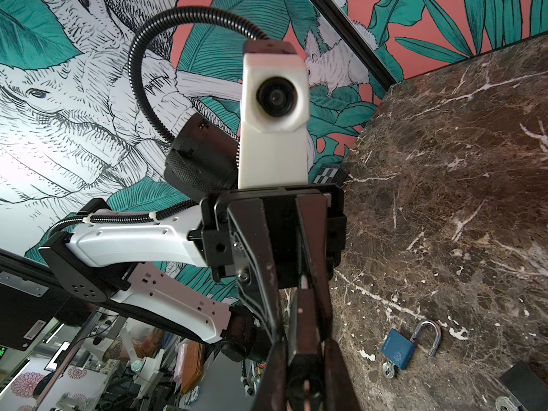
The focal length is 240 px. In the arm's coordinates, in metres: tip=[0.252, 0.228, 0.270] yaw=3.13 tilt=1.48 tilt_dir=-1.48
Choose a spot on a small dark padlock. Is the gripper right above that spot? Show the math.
Small dark padlock: at (303, 364)
Where the gripper would land: (299, 353)
Offset right in the picture ≈ 0.015 m
Offset up in the picture ≈ -0.013 m
Picture right, in the arm's axes = (cos(yaw), sin(yaw)) = (cos(3.13), sin(3.13)) = (-1.000, 0.012)
Picture up, in the arm's axes = (-sin(yaw), cos(yaw)) = (-0.012, -1.000)
Move = offset right * picture right + offset up * picture up = 0.015 * (-1.000, 0.012) + (-0.013) * (-0.012, -1.000) = (-0.015, 0.013) m
New position = tip + move = (0.252, 0.228) + (-0.015, 0.013) = (0.237, 0.241) m
Length of the move = sqrt((-0.015)^2 + 0.013^2) = 0.01985 m
Lined up (within 0.02 m)? 0.01985 < 0.02, so yes
